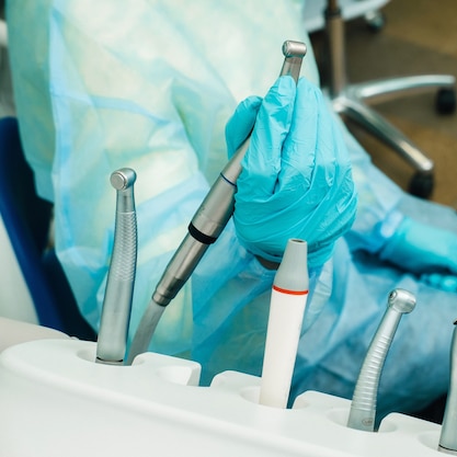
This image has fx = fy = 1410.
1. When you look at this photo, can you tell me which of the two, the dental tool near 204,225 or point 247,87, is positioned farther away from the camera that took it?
Point 247,87
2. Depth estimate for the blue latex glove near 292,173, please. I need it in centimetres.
Approx. 83.7 centimetres
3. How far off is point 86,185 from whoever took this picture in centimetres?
Approx. 101.9 centimetres
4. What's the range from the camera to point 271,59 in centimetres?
Approx. 113.8 centimetres
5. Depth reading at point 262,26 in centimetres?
Approx. 114.8 centimetres
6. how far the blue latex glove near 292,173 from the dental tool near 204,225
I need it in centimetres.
Approx. 7.5 centimetres
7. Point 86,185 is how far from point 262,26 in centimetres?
Approx. 22.1 centimetres
